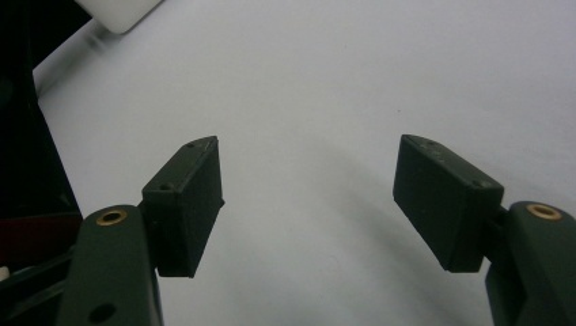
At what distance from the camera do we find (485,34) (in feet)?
0.55

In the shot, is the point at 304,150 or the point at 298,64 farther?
the point at 298,64

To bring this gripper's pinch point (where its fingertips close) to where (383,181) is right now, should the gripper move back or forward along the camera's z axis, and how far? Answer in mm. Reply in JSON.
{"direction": "forward", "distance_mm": 33}

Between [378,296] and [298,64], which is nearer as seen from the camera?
[378,296]

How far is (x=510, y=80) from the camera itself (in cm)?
14.7

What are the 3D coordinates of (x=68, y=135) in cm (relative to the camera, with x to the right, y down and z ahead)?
(-23.1, -2.9, 30.9)

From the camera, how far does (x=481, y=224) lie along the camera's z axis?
7.2cm

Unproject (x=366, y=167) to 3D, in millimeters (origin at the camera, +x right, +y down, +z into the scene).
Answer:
(41, 3, 154)

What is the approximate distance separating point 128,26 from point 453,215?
0.43 metres

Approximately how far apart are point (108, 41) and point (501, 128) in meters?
0.46

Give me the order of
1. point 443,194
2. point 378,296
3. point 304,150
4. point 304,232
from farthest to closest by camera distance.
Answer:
point 304,150
point 304,232
point 378,296
point 443,194

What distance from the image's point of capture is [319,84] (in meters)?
0.20

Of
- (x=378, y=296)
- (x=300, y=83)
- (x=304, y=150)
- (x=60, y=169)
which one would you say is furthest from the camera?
(x=60, y=169)

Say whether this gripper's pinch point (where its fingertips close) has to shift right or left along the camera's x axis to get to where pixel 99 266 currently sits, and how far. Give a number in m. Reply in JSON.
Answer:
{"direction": "left", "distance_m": 0.045}

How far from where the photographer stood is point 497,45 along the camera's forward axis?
16.1 centimetres

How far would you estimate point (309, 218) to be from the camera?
0.500 feet

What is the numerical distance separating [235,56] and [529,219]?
0.794 ft

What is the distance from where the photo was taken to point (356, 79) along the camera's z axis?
189 millimetres

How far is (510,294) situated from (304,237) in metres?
0.09

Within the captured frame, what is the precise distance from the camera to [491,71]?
154 millimetres

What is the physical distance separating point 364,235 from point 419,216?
0.159 feet

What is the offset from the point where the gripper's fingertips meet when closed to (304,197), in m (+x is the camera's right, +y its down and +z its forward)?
(0.001, 0.012, 0.047)

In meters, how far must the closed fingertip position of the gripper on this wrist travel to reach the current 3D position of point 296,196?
0.05

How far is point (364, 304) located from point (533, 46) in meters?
0.15

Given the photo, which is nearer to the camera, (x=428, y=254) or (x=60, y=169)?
(x=428, y=254)

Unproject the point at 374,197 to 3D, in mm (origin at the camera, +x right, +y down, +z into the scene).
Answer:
(42, 17, 144)

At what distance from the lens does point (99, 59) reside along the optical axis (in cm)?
37.7
